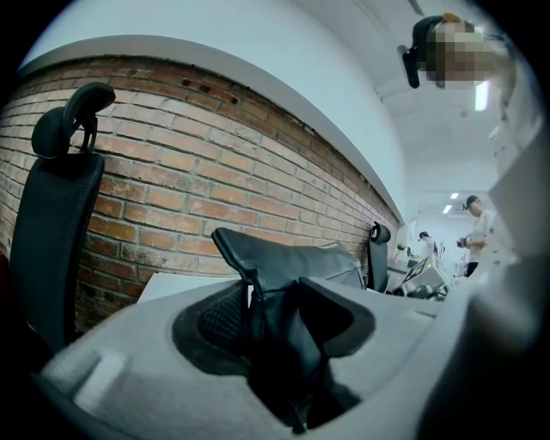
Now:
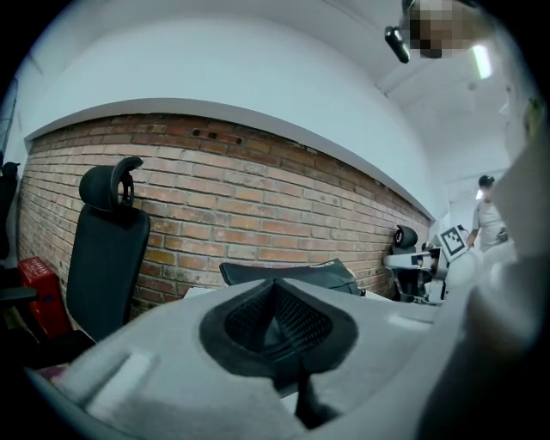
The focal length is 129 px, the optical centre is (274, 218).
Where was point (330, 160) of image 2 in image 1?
[324, 145]
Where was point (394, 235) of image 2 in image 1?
[369, 231]
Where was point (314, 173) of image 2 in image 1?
[309, 154]
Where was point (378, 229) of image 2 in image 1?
[357, 223]
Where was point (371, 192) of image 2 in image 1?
[356, 186]
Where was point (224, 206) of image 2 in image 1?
[206, 171]
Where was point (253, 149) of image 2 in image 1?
[248, 112]
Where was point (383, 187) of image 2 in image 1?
[366, 183]
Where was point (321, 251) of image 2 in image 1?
[307, 236]
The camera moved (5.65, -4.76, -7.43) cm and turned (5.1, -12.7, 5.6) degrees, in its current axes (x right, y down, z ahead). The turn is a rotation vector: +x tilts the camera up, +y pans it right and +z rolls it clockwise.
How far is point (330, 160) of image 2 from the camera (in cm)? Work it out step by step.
Same point in image 1: (324, 145)
Lens distortion: too large to triangulate
Estimated depth: about 66.2 cm
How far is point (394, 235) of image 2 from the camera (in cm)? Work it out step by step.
Same point in image 1: (369, 231)
Lens distortion: too large to triangulate
Estimated depth: about 87.6 cm
